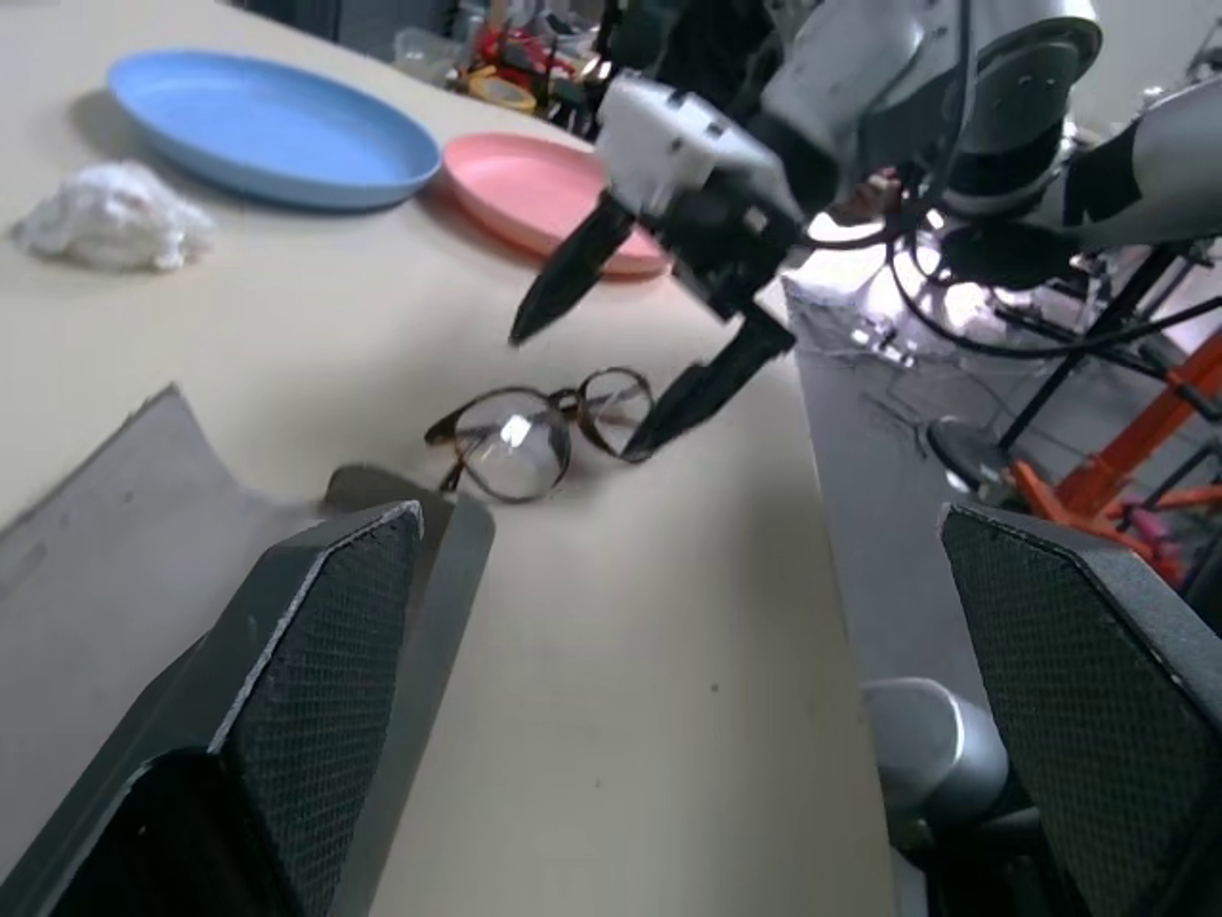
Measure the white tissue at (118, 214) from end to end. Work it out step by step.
Actual size ≈ 4.9 cm
Endpoints: (106, 268), (130, 164)
Size in the image = sqrt((130 - 106)^2 + (268 - 164)^2) = 107 px
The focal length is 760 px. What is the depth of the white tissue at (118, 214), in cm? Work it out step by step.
Distance from the camera = focal length * actual size / size in the image = 760 * 4.9 / 107 = 34.8 cm
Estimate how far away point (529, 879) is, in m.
0.193
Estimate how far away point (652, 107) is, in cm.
25.8
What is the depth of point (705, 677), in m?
0.266
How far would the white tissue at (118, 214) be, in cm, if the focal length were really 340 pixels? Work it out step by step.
Distance from the camera = focal length * actual size / size in the image = 340 * 4.9 / 107 = 15.6 cm
